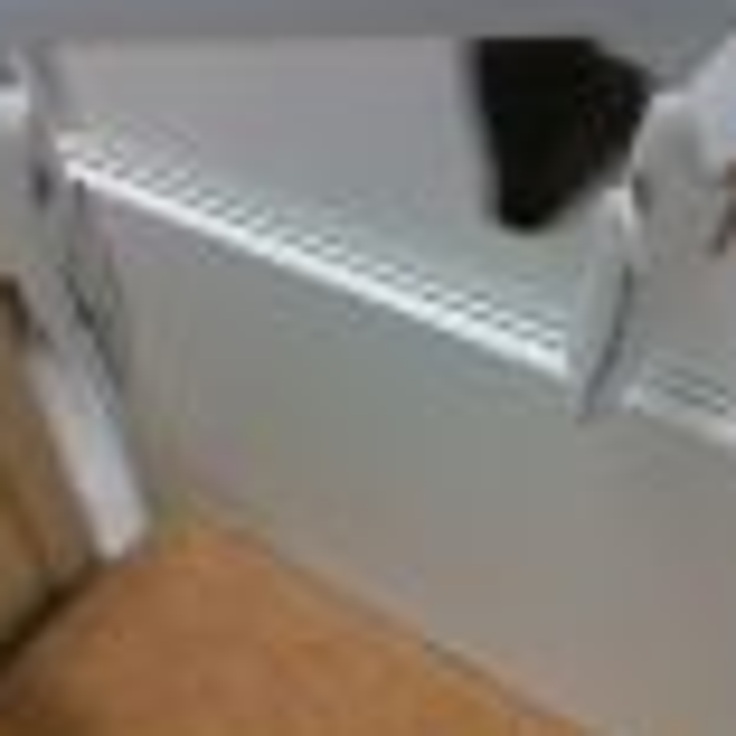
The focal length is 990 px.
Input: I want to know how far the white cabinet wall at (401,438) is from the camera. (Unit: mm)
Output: I'd estimate 454 millimetres.
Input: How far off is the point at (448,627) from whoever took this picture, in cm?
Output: The camera is 53.8 centimetres from the point at (448,627).
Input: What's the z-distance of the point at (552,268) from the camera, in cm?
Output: The camera is 37.9 centimetres from the point at (552,268).
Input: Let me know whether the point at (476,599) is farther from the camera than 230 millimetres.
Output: Yep
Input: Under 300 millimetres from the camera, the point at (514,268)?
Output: Nope
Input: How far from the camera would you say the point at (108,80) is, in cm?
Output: Depth: 45.4 centimetres.
